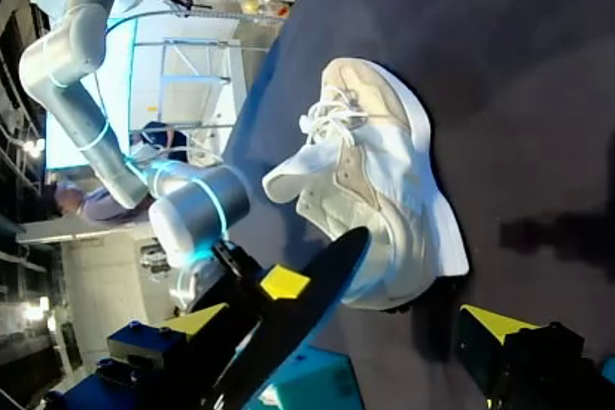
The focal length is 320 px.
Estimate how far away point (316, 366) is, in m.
0.471
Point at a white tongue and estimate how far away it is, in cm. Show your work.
Pixel: (291, 176)
Edge pixels: (267, 196), (340, 140)
Span in pixels = sqrt((340 - 267)**2 + (196 - 140)**2) = 92 px
Actual span ~ 8.3 cm
Depth = focal length * actual span / span in pixels = 320 * 8.3 / 92 = 28.9 cm
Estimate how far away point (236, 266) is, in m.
0.305
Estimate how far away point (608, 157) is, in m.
0.170
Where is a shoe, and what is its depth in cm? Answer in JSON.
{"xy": [359, 173], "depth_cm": 26.5}
